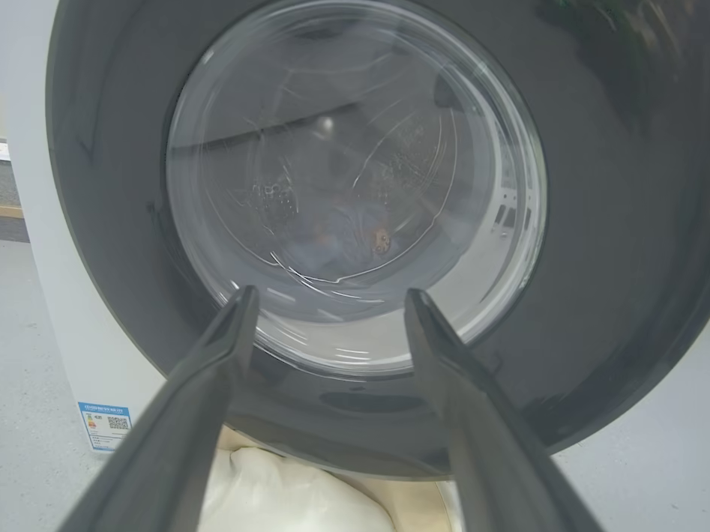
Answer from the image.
(1) Depth of pixel [708, 411] from the viewer? Use millimeters. Digits only.
Solution: 925
(2) Can you see whether pixel [270, 497] or pixel [51, 365] is farther from the camera?
Solution: pixel [51, 365]
(3) How far into the scene is pixel [28, 184], counting from the camera? Use millimeters. Digits only.
Solution: 317
(4) Find the depth of pixel [34, 419]. Use millimeters. Digits only.
Solution: 604
(5) What's the z-distance of pixel [75, 335] from the camera? Use millimeters. Digits only.
Solution: 418
(6) How far is pixel [352, 97] from me, looking through this camera? Use millimeters. Digits only.
Solution: 350
